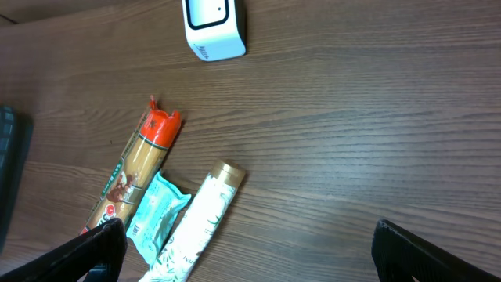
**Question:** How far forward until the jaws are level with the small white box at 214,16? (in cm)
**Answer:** 35.8 centimeters.

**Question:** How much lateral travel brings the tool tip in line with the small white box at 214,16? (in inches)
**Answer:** 2.1 inches left.

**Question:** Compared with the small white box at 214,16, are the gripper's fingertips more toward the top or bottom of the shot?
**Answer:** Bottom.

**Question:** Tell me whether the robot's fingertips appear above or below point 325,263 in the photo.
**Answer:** Above.

